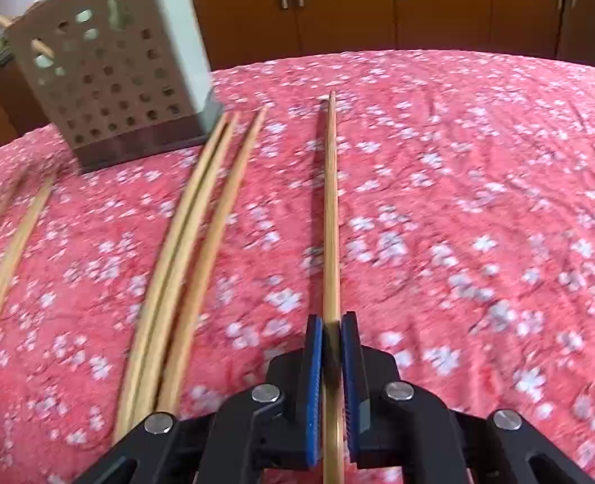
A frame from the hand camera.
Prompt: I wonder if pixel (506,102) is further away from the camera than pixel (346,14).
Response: Nope

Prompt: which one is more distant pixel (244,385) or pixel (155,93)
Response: Pixel (155,93)

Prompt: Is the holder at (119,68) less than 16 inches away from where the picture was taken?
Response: Yep

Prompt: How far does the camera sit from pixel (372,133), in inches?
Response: Around 8.4 inches

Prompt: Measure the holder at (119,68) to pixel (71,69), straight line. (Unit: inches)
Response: Around 1.6 inches

